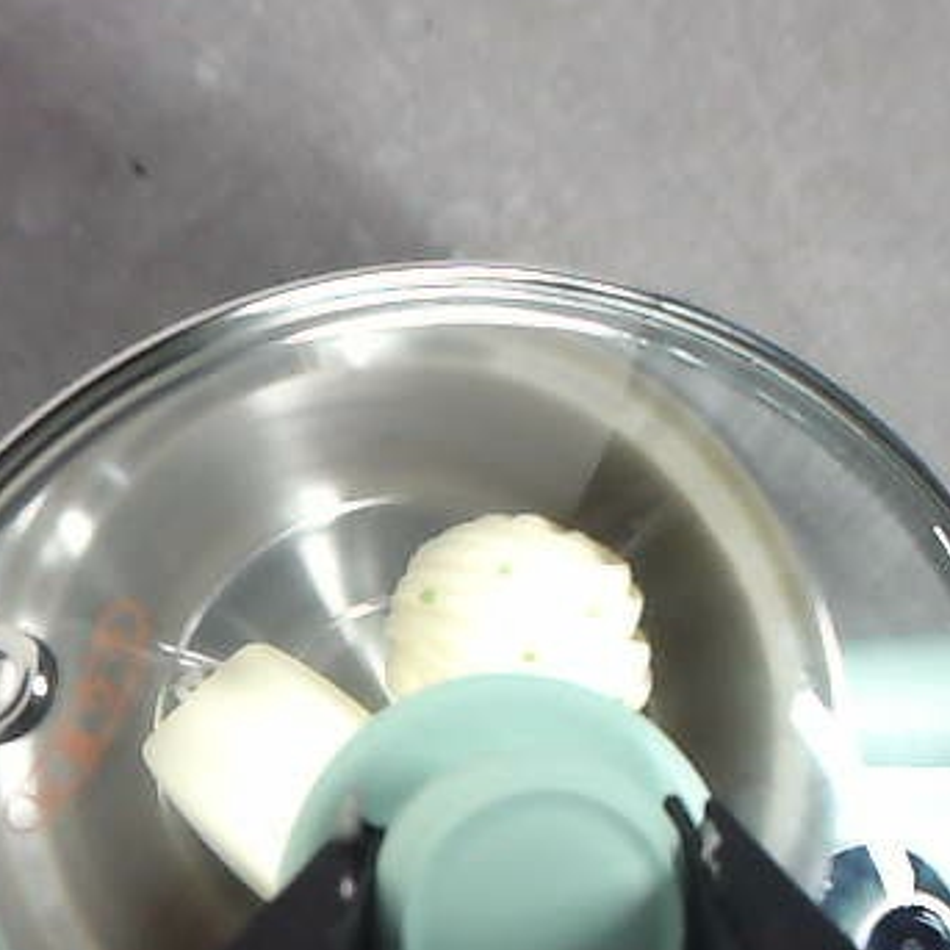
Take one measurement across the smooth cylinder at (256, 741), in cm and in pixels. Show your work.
Real size ≈ 3.7 cm
Edge pixels: (198, 835), (304, 666)
Apparent size = √((304 − 198)² + (835 − 666)²) = 199 px
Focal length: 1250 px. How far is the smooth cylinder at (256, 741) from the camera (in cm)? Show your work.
Depth = focal length × real size / apparent size = 1250 × 3.7 / 199 = 23.2 cm
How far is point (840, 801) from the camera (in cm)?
23.2
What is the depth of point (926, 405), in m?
0.403
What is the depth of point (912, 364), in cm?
40.6
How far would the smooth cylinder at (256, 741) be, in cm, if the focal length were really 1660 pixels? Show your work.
Depth = focal length × real size / apparent size = 1660 × 3.7 / 199 = 30.9 cm
